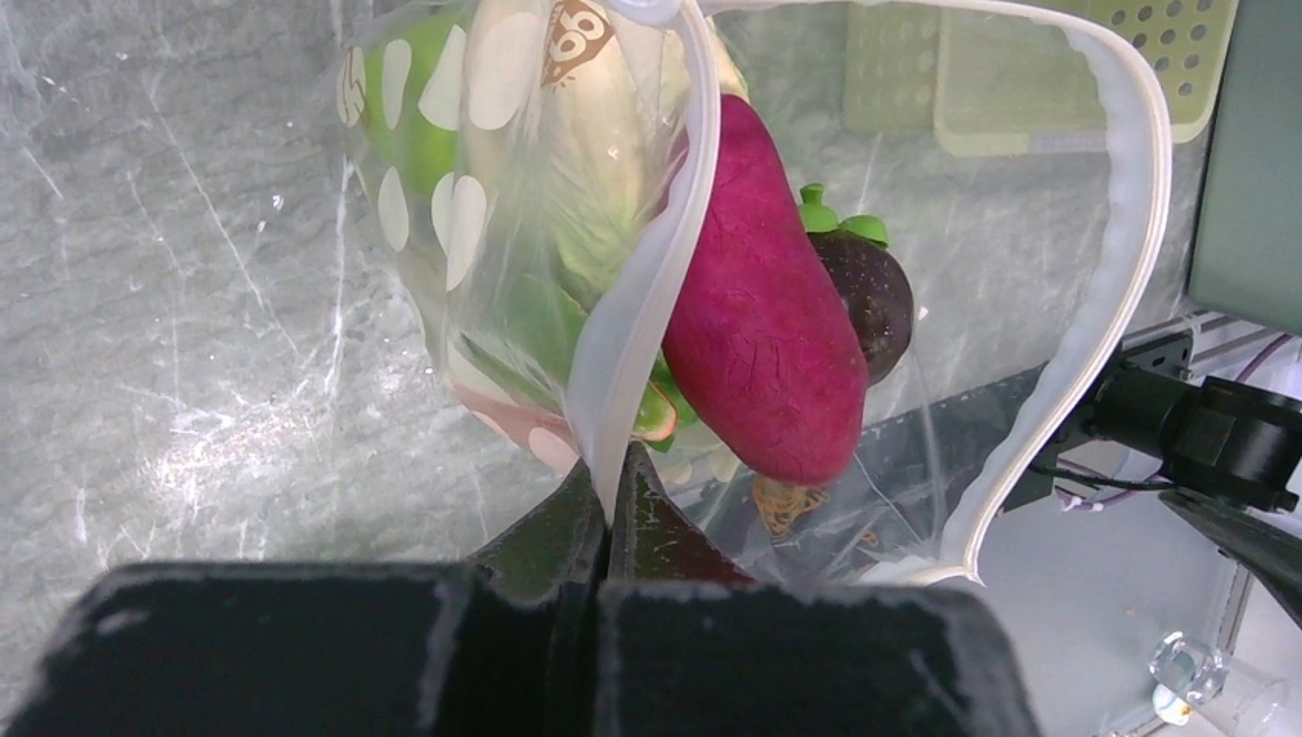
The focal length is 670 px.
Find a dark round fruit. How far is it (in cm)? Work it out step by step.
Location: (869, 280)
Edges: (847, 230), (899, 358)
Size in the image = sqrt((899 - 847)**2 + (358 - 230)**2) = 138 px
Actual size ~ 4.6 cm
Depth = focal length * actual size / size in the image = 670 * 4.6 / 138 = 22.3 cm
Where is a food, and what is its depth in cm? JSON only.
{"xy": [762, 344], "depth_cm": 17.0}
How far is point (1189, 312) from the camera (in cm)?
57.7
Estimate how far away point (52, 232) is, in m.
0.26
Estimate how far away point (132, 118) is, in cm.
26.2
